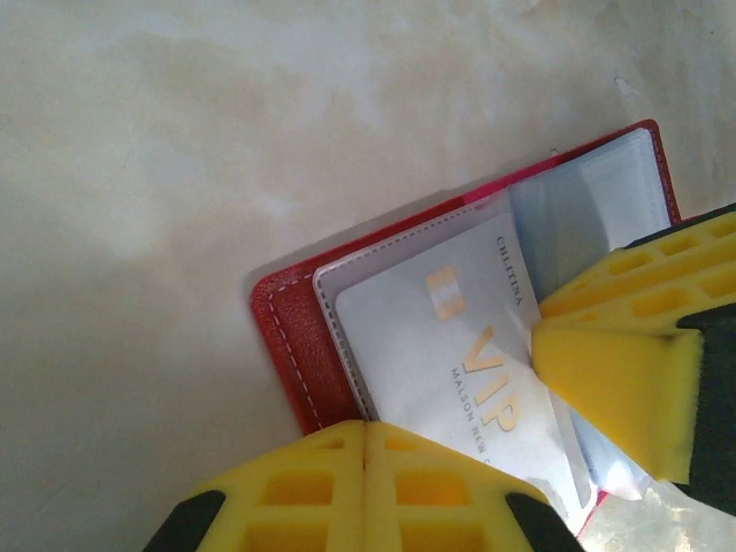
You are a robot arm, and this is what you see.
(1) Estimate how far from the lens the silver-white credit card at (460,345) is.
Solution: 10.4 centimeters from the camera.
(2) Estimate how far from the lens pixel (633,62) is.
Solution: 16.7 centimeters from the camera.
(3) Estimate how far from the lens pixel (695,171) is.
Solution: 19.0 centimeters from the camera.
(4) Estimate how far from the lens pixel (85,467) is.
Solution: 7.2 centimeters from the camera.
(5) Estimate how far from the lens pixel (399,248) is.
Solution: 10.3 centimeters from the camera.
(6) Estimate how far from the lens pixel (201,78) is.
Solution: 8.4 centimeters from the camera.
